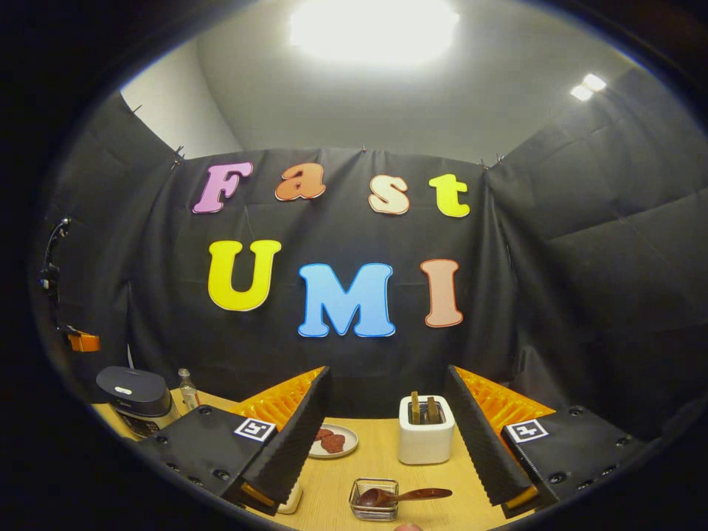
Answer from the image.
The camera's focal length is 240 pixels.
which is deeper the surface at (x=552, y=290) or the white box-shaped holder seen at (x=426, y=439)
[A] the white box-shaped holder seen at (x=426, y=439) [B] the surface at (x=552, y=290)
B
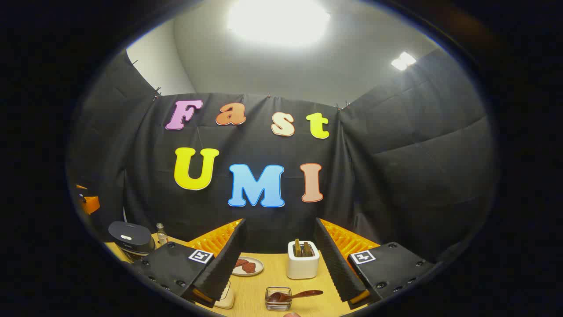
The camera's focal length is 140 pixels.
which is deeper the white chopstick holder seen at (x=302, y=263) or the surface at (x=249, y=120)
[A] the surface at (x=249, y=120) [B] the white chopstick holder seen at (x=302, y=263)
A
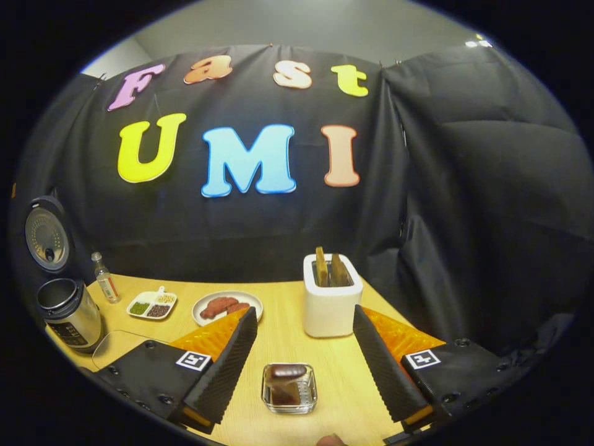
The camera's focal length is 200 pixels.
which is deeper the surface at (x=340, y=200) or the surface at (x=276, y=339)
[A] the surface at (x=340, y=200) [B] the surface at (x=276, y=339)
A
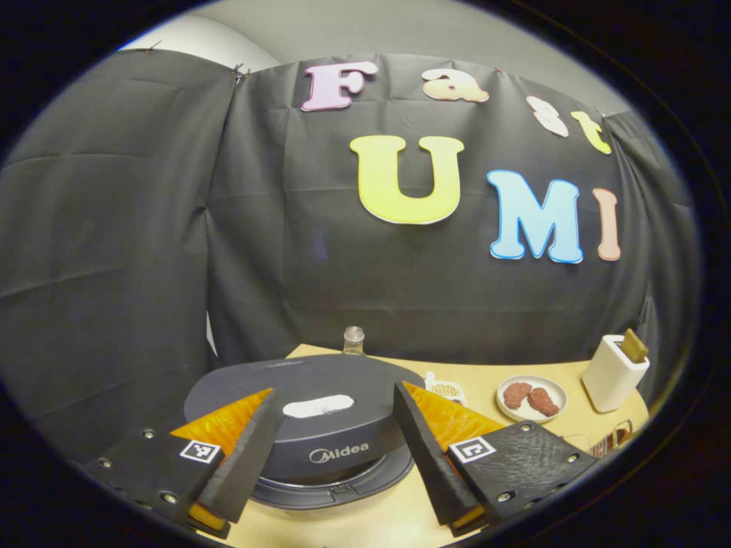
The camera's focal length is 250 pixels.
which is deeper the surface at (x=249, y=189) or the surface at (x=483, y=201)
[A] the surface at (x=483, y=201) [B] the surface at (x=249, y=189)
B
